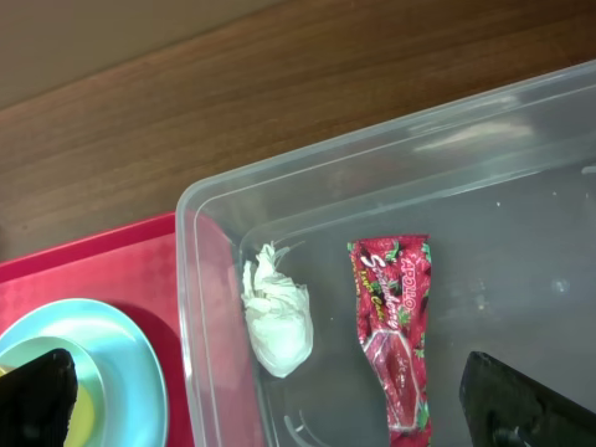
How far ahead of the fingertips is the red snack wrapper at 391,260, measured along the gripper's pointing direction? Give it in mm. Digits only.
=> 172
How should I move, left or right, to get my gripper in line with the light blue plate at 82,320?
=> left
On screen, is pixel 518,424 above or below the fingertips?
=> below
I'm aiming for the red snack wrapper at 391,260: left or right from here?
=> right
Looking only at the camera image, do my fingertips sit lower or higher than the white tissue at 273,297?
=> lower
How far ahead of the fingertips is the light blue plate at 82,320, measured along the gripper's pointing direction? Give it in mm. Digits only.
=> 198
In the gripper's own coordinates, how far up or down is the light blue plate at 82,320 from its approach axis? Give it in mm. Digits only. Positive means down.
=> +143
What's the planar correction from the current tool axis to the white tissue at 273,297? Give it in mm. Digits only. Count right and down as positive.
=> +3, +90
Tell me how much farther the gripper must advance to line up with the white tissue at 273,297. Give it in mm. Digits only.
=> 157
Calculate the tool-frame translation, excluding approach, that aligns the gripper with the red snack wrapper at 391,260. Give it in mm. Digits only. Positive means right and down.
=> +85, +69
